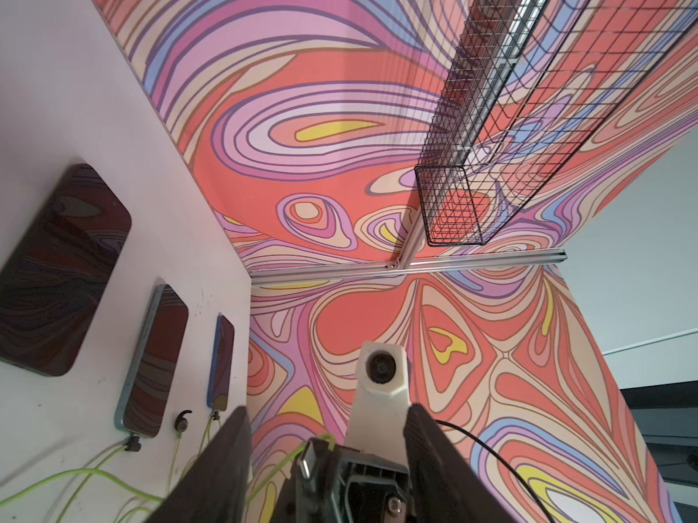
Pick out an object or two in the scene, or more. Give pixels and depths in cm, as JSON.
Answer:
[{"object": "plug", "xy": [305, 463], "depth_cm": 11.6}]

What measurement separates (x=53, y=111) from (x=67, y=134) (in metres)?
0.017

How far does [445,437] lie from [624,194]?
96.3cm

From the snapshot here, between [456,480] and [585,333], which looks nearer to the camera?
[456,480]

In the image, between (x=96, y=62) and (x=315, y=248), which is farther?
(x=315, y=248)

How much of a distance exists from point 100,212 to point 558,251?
1.123 m

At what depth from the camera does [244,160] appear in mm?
498

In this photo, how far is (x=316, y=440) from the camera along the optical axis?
129mm

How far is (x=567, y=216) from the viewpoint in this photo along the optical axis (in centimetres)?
82.2

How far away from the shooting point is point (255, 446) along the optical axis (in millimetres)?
685

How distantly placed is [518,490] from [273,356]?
62.5 centimetres

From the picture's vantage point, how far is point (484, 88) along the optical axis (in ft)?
1.357

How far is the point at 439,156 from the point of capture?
52.1 centimetres

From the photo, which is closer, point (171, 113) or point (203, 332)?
point (171, 113)

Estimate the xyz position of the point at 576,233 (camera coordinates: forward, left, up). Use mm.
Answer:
(909, -658, 77)

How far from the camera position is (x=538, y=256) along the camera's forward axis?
0.947 meters

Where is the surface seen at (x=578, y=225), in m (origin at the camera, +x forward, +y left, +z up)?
(0.872, -0.637, 0.096)

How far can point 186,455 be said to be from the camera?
37.4 centimetres
